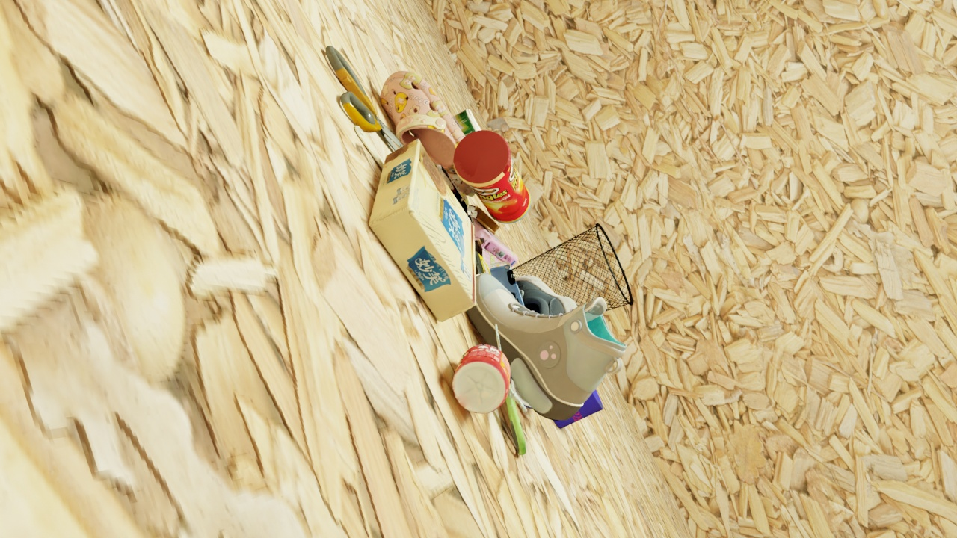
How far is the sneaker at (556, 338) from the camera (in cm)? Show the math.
Opposite edges: (486, 342), (622, 343)
Real size across the line of sight ≈ 18.3 cm
Apparent size = √((622 − 486)² + (343 − 342)²) = 136 px
Focal length ≈ 690 px
Distance = focal length × real size ÷ apparent size = 690 × 18.3 ÷ 136 = 92.8 cm
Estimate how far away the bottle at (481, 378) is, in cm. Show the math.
Opposite edges: (481, 344), (481, 413)
Real size across the line of sight ≈ 7.8 cm
Apparent size = 413 − 344 = 69 px
Distance = focal length × real size ÷ apparent size = 690 × 7.8 ÷ 69 = 78.0 cm
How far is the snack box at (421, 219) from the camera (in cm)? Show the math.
Opposite edges: (381, 172), (474, 304)
Real size across the line of sight ≈ 20.2 cm
Apparent size = √((474 − 381)² + (304 − 172)²) = 161 px
Distance = focal length × real size ÷ apparent size = 690 × 20.2 ÷ 161 = 86.6 cm
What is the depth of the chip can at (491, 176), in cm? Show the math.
Opposite edges: (472, 132), (511, 222)
Real size across the line of sight ≈ 15.9 cm
Apparent size = √((511 − 472)² + (222 − 132)²) = 98 px
Distance = focal length × real size ÷ apparent size = 690 × 15.9 ÷ 98 = 111.9 cm
